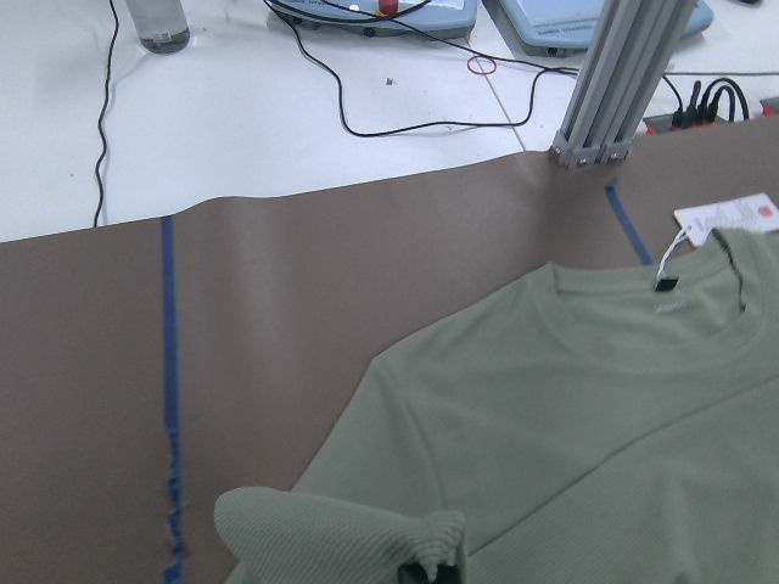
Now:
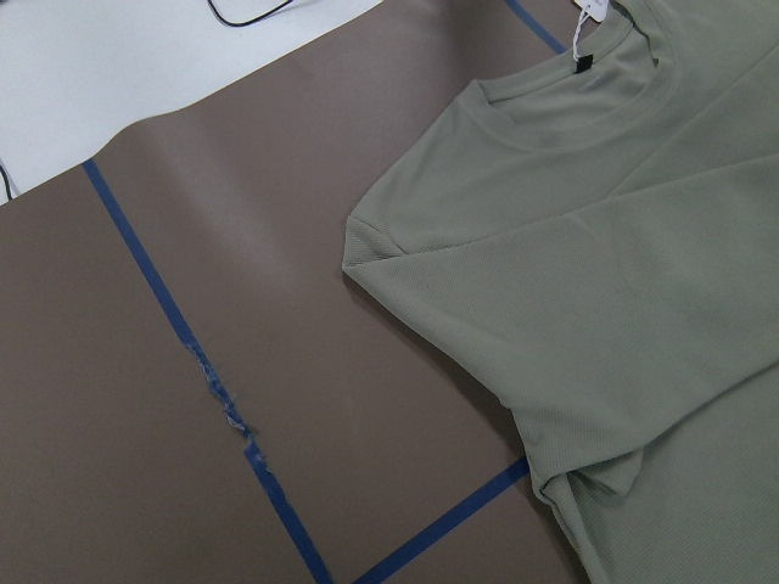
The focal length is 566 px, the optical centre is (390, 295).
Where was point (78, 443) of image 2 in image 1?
[29, 487]
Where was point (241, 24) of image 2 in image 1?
[360, 135]
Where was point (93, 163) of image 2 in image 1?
[170, 221]
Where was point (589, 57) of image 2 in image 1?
[673, 281]
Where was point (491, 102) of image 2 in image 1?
[558, 291]
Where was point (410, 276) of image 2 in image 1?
[411, 442]
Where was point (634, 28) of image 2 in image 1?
[730, 265]
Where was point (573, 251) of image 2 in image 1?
[590, 481]
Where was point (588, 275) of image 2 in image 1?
[597, 514]
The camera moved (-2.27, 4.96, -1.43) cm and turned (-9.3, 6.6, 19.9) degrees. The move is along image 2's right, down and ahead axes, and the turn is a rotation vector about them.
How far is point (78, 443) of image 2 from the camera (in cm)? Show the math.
In image 1: (29, 487)
Lens distortion: small
Without the rotation = (29, 487) rotated by (9.3, -6.6, -19.9) degrees = (32, 523)
Shift in y = 523 - 443 = 80 px
Pixels from centre = 523 - 295 = 228 px
Depth = (focal length * move down - pixels from centre * move ahead) / shift = (566 * 4.96 - 228 * (-1.43)) / 80 = (2807.36 - (-326.04)) / 80 = 3133.4 / 80 = 39.2 cm
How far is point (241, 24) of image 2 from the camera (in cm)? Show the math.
In image 1: (360, 135)
Lens distortion: small
Without the rotation = (360, 135) rotated by (9.3, -6.6, -19.9) degrees = (217, 61)
Shift in y = 61 - 24 = 37 px
Pixels from centre = 61 - 295 = -234 px
Depth = (focal length * move down - pixels from centre * move ahead) / shift = (566 * 4.96 - (-234) * (-1.43)) / 37 = (2807.36 - 334.62) / 37 = 2472.74 / 37 = 66.8 cm
